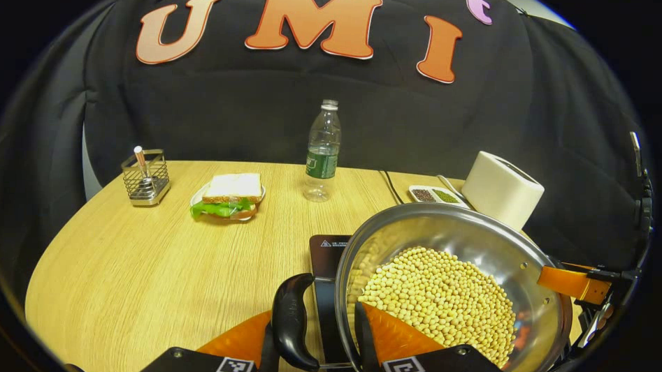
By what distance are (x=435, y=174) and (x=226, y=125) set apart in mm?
756

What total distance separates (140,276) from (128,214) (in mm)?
184

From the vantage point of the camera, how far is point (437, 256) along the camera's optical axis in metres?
0.258

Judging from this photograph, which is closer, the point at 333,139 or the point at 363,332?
the point at 363,332

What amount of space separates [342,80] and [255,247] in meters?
0.539

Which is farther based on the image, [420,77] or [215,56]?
[420,77]

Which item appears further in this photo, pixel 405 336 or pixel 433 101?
pixel 433 101

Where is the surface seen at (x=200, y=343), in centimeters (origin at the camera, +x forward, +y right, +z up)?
(15.1, -13.9, -19.1)

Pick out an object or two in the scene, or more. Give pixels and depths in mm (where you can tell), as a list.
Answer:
- wooden table [150,274]: 213 mm
- plate [198,195]
- wire holder [145,178]
- water bottle [322,152]
- steel pot [428,225]: 263 mm
- black induction cooktop [328,255]: 262 mm

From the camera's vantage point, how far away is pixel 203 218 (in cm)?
35.6

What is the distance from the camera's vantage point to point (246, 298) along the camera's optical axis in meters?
0.229

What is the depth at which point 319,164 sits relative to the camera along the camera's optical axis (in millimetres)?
419

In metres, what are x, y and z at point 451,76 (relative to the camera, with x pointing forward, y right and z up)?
(0.559, 0.390, 0.405)

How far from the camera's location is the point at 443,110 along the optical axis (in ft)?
2.081

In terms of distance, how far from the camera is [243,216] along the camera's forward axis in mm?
362

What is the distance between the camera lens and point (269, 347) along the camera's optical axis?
0.266ft

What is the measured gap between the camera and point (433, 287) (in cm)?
21.4

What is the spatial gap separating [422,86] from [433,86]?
0.038m
